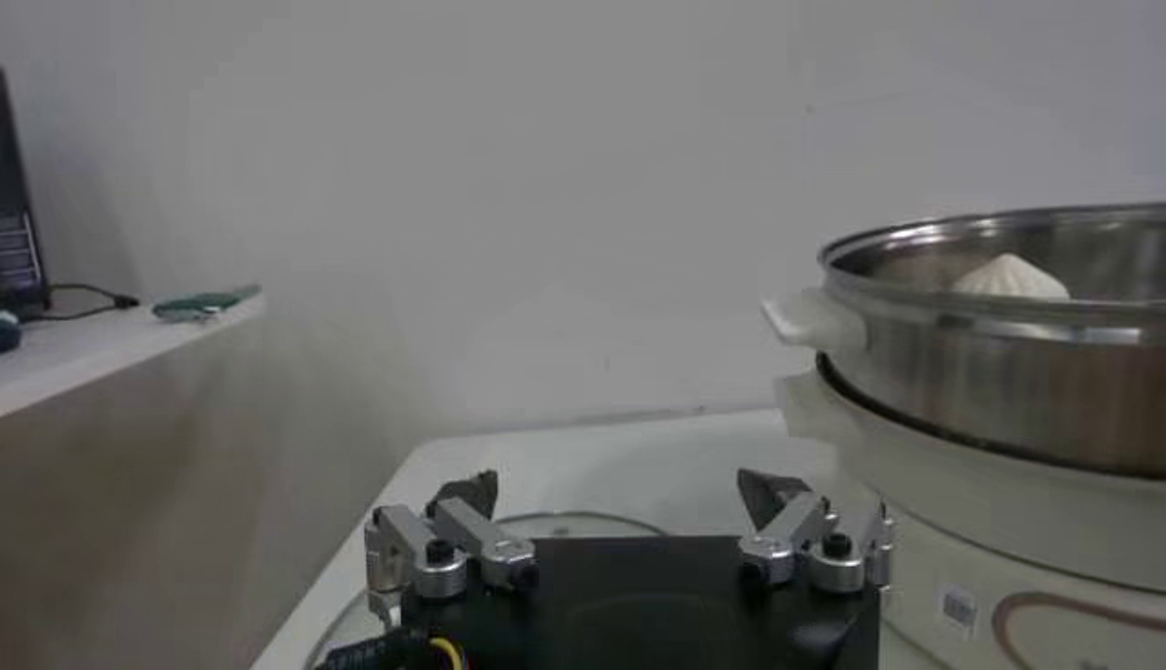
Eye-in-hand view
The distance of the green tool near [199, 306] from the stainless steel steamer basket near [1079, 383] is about 61.2 cm.
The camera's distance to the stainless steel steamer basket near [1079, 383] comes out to 23.9 cm.
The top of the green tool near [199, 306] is 21.9 cm above the table.
